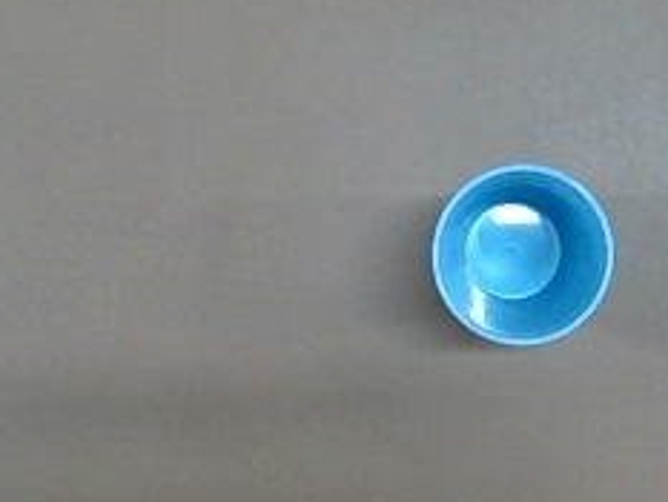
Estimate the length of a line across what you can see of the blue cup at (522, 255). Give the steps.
Real span: about 9.6 cm
Edges: (459, 319), (587, 191)
Span in the image = sqrt((587 - 459)^2 + (319 - 191)^2) = 181 px
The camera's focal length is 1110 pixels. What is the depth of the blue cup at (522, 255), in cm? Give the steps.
Depth = focal length * real span / span in the image = 1110 * 9.6 / 181 = 58.9 cm
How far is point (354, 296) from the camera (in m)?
0.62
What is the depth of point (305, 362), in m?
0.62
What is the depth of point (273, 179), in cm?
60.9
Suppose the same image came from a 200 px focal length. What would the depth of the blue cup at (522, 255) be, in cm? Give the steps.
Depth = focal length * real span / span in the image = 200 * 9.6 / 181 = 10.6 cm
